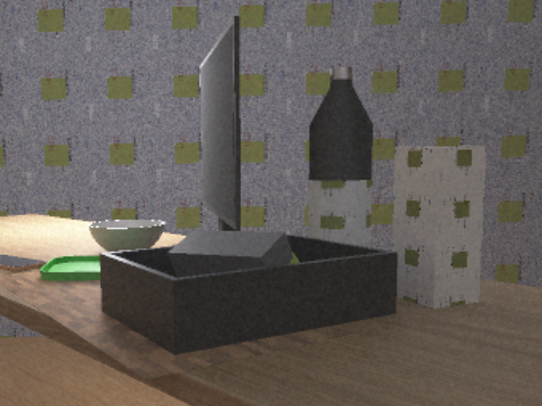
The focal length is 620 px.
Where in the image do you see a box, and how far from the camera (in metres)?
(439, 223), 0.796 metres

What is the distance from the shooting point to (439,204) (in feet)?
2.604

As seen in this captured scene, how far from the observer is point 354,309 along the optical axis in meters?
0.735

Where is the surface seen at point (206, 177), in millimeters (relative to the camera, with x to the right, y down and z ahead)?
(-137, -54, 1322)

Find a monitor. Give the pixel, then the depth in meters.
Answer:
(222,129), 1.060 meters

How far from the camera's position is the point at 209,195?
4.167 feet

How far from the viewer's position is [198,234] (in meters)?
0.780

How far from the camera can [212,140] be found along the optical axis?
1.197 meters

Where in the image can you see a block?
(228, 252)

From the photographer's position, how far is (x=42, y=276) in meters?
0.949

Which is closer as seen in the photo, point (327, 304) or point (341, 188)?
point (327, 304)

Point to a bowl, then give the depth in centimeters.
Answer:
[126,236], 116.3 centimeters

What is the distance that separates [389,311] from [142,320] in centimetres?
29.9

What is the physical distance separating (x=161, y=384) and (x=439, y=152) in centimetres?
43.4

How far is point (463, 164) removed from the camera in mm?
808

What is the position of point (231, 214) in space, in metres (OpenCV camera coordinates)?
(-0.061, 0.017, 0.971)

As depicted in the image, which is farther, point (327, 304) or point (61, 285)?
point (61, 285)

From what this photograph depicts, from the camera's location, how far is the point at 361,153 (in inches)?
34.96

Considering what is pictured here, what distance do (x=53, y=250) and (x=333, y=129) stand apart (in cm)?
67.6

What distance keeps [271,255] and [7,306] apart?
15.59 inches
